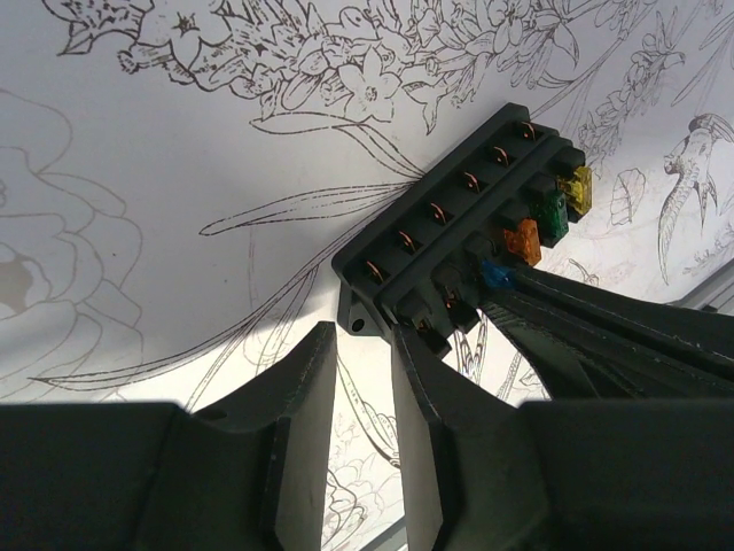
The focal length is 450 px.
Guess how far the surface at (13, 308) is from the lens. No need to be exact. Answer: 4in
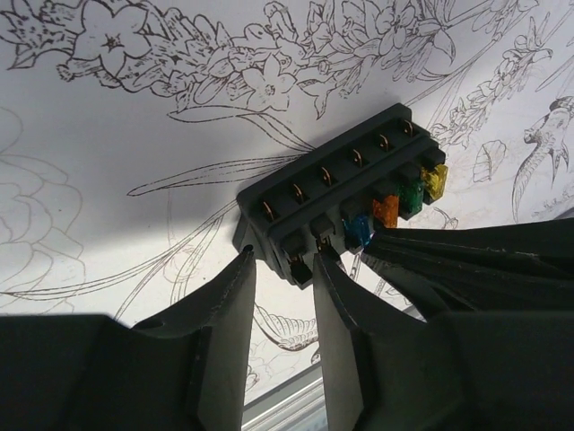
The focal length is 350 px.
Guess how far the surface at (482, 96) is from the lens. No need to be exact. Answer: 8in
